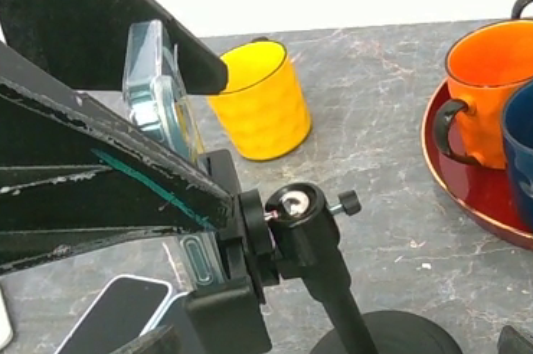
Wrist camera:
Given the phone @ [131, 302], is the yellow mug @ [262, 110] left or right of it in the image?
right
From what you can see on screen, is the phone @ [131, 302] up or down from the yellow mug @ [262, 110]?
down
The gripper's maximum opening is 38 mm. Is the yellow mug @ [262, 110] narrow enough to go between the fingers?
nope
